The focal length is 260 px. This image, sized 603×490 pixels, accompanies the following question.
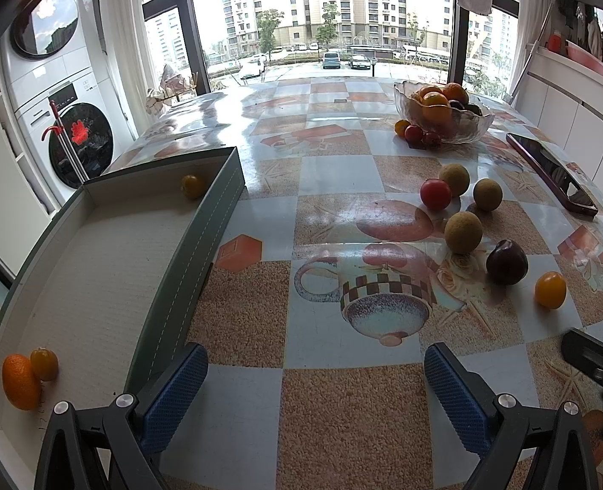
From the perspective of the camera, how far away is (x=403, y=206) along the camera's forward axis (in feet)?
0.576

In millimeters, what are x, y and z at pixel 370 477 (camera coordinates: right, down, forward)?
(26, 90, 70)

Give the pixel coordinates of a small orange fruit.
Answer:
[44, 364]

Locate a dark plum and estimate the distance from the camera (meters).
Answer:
[507, 262], 0.113 meters

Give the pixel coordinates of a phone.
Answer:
(550,173)

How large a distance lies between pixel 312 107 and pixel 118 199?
27.7 centimetres

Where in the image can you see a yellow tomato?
(550,290)

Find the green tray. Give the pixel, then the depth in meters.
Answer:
(194, 252), 0.133 meters

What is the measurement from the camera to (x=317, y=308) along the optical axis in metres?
0.128

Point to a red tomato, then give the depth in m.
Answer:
[435,194], 0.160 m

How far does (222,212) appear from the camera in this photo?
169mm

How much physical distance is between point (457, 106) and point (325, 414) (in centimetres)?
32.4

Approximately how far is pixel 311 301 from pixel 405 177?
137 millimetres

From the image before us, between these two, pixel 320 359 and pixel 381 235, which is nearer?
pixel 320 359

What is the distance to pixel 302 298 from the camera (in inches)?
5.23

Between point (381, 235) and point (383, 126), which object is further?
point (383, 126)

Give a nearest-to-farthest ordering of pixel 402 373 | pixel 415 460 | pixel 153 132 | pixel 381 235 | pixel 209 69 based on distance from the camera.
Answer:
1. pixel 415 460
2. pixel 402 373
3. pixel 381 235
4. pixel 153 132
5. pixel 209 69

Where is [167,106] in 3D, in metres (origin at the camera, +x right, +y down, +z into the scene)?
(-0.841, -0.886, 1.324)

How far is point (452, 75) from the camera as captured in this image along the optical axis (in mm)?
1288

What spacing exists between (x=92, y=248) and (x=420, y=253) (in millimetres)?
263

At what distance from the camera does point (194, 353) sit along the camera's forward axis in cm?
9.5

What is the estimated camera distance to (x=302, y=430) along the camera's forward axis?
8.8 cm

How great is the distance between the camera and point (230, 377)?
4.21 inches
